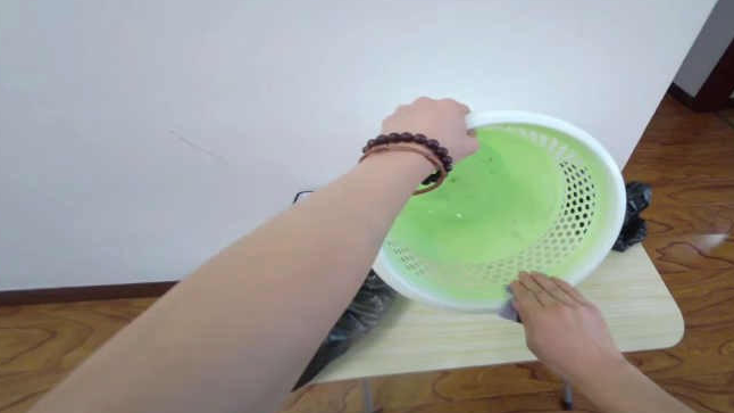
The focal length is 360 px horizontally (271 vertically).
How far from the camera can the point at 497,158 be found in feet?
1.955

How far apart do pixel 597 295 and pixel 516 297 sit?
213 mm

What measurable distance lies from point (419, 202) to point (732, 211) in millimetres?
1332

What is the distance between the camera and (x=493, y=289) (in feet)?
1.339

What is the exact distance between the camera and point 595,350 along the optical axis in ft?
0.882

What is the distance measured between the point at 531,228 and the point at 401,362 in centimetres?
28.6

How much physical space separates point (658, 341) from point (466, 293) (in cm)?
28.8

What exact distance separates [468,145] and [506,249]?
0.267m

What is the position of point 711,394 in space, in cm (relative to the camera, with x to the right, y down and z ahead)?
(76.4, 59.1, 65.9)

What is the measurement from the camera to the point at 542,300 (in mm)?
332

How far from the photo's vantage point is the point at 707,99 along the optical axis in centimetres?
145.9

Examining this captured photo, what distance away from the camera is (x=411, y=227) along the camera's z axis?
569 millimetres

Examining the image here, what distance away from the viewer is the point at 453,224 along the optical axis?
55.2cm

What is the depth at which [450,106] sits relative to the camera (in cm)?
28.3

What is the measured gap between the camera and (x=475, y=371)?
836mm

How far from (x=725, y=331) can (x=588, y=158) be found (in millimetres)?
962

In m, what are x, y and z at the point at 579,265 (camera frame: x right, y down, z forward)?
(0.233, 0.093, 0.364)

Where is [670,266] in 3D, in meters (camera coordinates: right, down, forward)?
(0.905, 0.260, 0.894)
